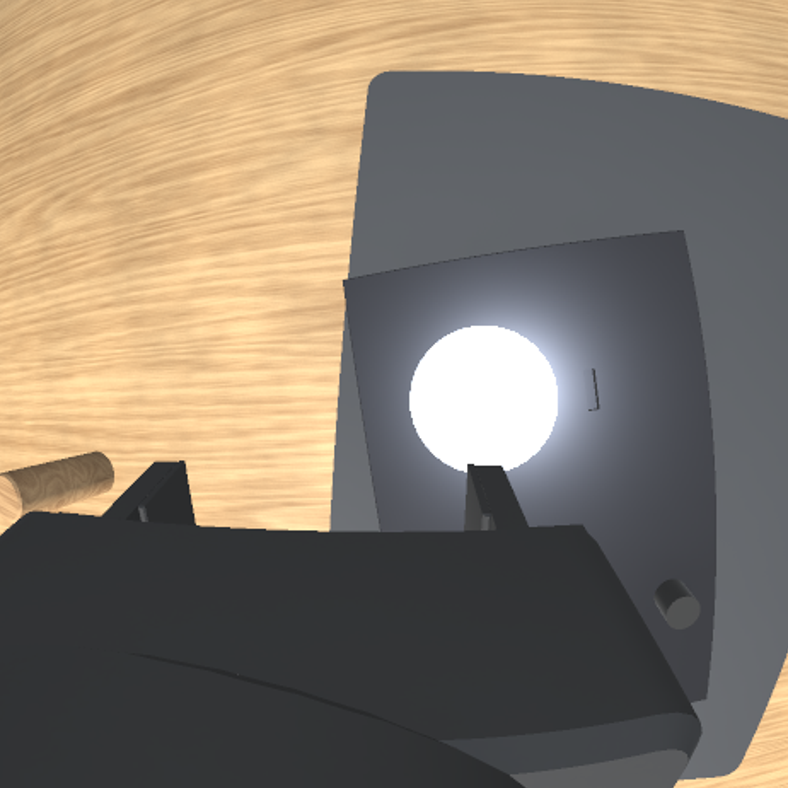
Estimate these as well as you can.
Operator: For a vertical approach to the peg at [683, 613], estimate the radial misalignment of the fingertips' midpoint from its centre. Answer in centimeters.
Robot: Roughly 13.2 cm.
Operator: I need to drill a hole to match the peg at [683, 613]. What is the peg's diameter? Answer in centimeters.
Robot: Roughly 1.4 cm.
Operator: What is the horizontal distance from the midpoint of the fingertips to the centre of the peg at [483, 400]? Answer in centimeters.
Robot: Roughly 4.5 cm.
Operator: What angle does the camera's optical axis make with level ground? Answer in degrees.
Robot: Roughly 79°.
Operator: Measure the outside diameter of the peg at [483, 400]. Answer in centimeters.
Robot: Roughly 5.2 cm.
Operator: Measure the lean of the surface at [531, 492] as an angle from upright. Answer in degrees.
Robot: Roughly 90°.
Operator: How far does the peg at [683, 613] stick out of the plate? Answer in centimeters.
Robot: Roughly 1.7 cm.
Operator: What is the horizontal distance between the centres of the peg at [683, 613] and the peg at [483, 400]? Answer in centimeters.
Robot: Roughly 11.2 cm.
